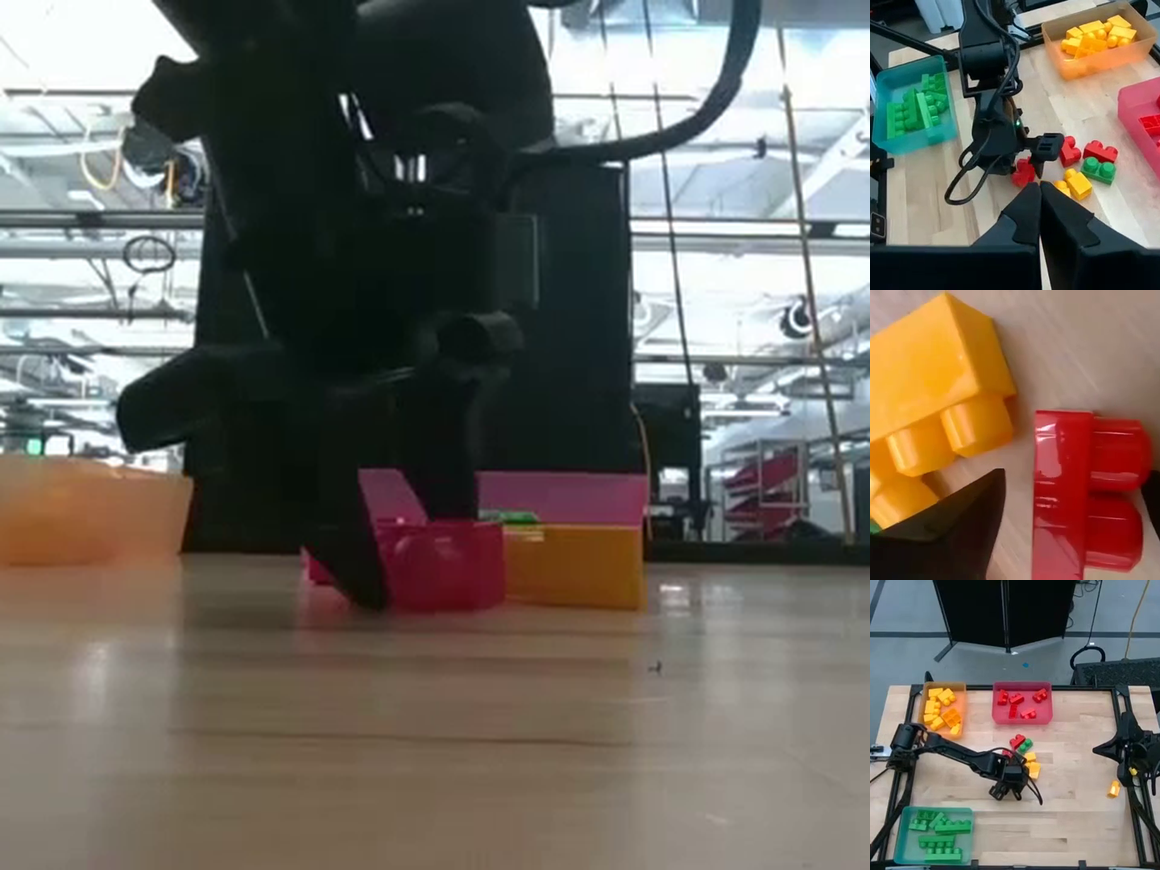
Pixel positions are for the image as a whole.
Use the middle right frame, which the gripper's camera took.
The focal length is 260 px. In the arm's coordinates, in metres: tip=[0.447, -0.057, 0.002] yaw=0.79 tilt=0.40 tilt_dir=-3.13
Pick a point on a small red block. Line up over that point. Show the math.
Small red block: at (1085, 495)
Going straight down, the gripper lands at: (1078, 483)
Gap right in the image ≈ 0.006 m
Gap up in the image ≈ 0.002 m
Image right, in the arm's axes = (cos(yaw), sin(yaw)) = (cos(0.79), sin(0.79)) = (0.704, 0.710)
Image up, in the arm's axes = (-sin(yaw), cos(yaw)) = (-0.710, 0.704)
Move = gap right × image right + gap up × image up = 0.006 × (0.704, 0.710) + 0.002 × (-0.710, 0.704) = (0.003, 0.006) m
New position = tip + move = (0.447, -0.057) + (0.003, 0.006) = (0.450, -0.051) m
Distance to move = √(0.003² + 0.006²) = 0.007 m
Lined up before the move (within 0.02 m)? 0.007 < 0.02, so yes
